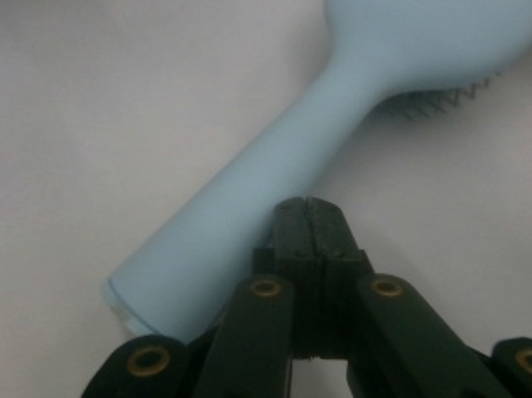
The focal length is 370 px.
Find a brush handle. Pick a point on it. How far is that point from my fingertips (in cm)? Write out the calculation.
Where the fingertips would meet: at (298, 223), depth: about 11.2 cm
Brush handle: at (169, 289), depth: about 8.2 cm
Forward = object depth - fingertip depth = 8.2 - 11.2 = -3.0 cm
Right of the fingertips: about -3.1 cm
Down from the fingertips: about 1.3 cm
Total distance = sqrt(forward^2 + right^2 + down^2) = sqrt((-3.0)^2 + (-3.1)^2 + 1.3^2) = 4.5 cm
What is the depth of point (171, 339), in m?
0.060
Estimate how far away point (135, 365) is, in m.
0.056
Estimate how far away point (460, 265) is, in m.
0.123
